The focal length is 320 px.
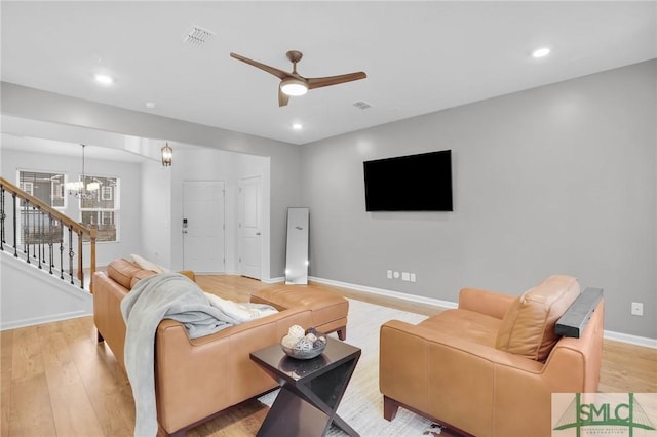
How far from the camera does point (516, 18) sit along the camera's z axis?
229 centimetres

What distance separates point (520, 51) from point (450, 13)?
3.18ft

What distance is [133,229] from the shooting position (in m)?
8.13

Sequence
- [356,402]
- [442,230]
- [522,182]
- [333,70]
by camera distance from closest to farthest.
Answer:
1. [356,402]
2. [333,70]
3. [522,182]
4. [442,230]

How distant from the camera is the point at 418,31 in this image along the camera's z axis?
2445 millimetres

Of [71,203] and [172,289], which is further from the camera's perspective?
[71,203]

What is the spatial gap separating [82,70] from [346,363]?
3557 mm

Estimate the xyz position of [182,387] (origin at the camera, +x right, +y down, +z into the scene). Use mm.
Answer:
(-760, 877, 1637)

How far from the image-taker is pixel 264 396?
2.19m

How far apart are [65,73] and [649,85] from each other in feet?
18.3

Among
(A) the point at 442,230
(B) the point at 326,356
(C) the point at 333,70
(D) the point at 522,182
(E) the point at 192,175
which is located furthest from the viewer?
(E) the point at 192,175

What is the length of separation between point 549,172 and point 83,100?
542 centimetres

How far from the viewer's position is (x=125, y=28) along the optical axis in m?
2.38

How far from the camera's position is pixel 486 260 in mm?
3928

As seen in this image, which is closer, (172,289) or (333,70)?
(172,289)

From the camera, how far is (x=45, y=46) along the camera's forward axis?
2.62 metres

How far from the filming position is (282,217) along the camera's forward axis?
19.7 ft

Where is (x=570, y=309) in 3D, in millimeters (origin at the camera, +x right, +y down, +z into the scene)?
(1226, 461, 1599)

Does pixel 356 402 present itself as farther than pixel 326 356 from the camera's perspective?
Yes

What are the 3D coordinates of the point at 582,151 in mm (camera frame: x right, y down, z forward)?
(2639, -698, 3273)

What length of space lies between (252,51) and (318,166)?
3259 millimetres

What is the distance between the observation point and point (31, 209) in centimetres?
662

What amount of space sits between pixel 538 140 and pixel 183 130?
461 centimetres
